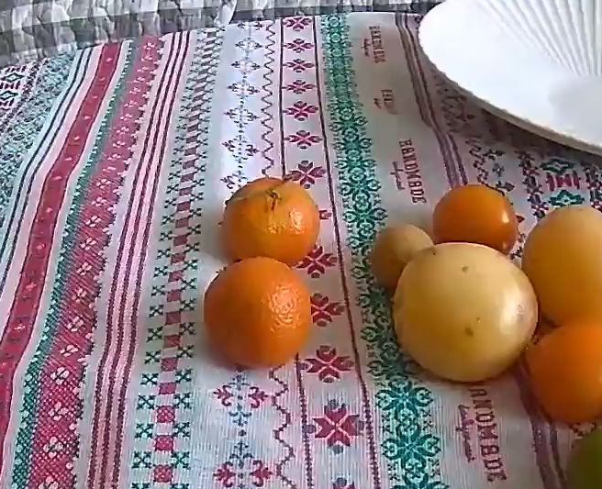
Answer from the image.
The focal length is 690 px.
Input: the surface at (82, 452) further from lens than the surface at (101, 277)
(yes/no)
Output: no
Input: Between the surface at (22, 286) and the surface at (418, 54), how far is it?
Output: 10.6 inches
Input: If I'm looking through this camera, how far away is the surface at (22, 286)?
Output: 11.3 inches
